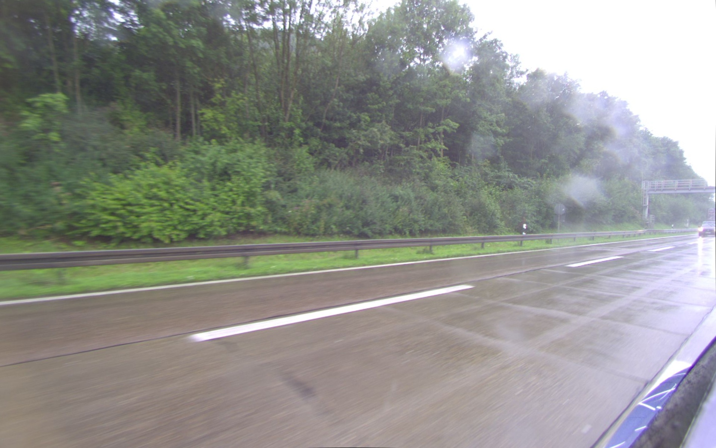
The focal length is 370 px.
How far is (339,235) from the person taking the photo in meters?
18.5

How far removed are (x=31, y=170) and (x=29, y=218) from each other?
1588 millimetres

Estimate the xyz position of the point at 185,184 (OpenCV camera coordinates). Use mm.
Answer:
(-6277, -1277, 13883)

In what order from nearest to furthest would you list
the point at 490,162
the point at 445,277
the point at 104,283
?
the point at 104,283, the point at 445,277, the point at 490,162

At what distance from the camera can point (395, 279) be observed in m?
9.08

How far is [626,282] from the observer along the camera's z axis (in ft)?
28.9

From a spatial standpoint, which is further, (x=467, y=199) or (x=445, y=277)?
(x=467, y=199)

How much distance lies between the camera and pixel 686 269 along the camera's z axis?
11.8 m

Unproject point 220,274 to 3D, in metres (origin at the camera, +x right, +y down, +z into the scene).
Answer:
(-3.32, 1.33, 9.23)

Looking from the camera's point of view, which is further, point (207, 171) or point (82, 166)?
point (207, 171)

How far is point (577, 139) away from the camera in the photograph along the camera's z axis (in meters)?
47.9

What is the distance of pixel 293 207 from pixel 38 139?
9.66 m

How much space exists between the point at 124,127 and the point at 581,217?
41.6 meters

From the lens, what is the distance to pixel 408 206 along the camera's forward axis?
71.4 feet

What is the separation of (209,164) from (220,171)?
0.72 meters

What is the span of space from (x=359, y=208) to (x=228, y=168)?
6602 millimetres

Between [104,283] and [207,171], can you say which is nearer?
[104,283]

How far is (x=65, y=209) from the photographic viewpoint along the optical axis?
11.4 m

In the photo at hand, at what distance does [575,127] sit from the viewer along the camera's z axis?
58599 mm

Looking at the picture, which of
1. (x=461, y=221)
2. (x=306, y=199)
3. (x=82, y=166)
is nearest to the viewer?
(x=82, y=166)

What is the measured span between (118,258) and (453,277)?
7.93 meters

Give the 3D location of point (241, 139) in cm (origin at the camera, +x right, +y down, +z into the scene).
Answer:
(-584, -407, 1942)

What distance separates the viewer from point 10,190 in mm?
10734
